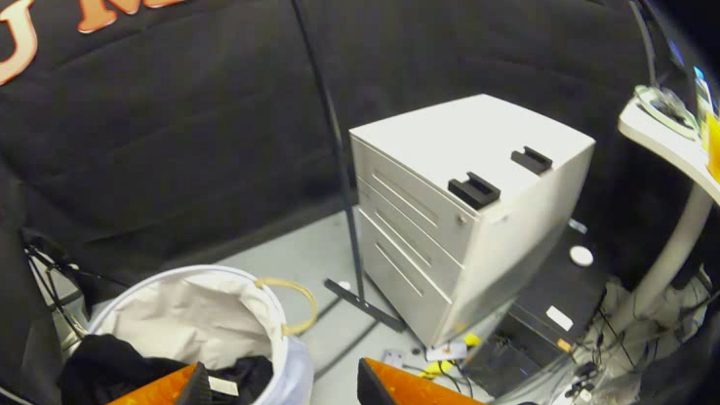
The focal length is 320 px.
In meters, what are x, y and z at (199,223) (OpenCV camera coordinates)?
(-0.654, 0.096, 1.155)

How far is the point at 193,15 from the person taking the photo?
2.399ft

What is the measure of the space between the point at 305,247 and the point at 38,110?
4.003 feet

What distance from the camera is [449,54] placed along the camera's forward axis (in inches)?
50.70

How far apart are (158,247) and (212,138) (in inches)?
23.02

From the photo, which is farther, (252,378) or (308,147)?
(308,147)

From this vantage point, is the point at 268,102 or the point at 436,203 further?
the point at 268,102

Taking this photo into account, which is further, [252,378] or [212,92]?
[212,92]

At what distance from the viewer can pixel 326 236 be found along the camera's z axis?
4.419 ft

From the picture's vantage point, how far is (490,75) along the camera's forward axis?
1455 mm

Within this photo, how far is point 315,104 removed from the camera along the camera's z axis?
1.147m

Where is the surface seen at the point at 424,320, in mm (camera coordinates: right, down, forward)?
(193, 352, 788)

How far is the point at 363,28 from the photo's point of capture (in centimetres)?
105.2

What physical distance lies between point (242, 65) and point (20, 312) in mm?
1402

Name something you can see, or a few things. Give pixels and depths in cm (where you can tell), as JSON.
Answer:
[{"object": "round white fabric laundry hamper", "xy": [285, 394]}, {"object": "grey floor", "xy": [320, 258], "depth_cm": 124.7}, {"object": "crumpled black clothes", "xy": [114, 365]}, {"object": "white drawer cabinet", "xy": [465, 208], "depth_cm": 49.1}]

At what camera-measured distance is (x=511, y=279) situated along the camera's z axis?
82.2cm

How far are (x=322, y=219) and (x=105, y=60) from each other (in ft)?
3.825

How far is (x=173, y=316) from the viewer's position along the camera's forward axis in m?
0.647
